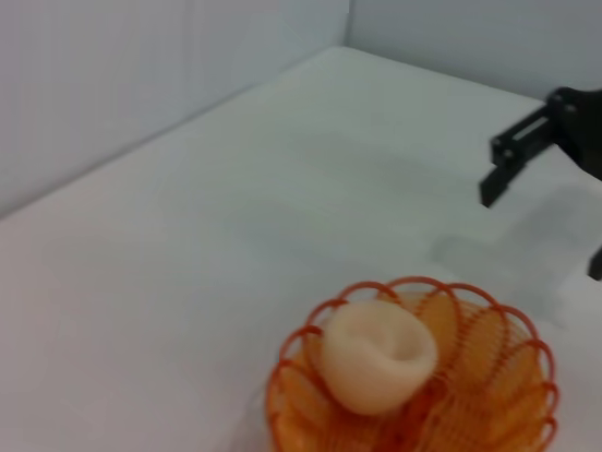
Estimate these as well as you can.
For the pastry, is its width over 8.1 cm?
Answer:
no
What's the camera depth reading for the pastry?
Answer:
33.0 cm
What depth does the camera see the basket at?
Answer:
36.5 cm
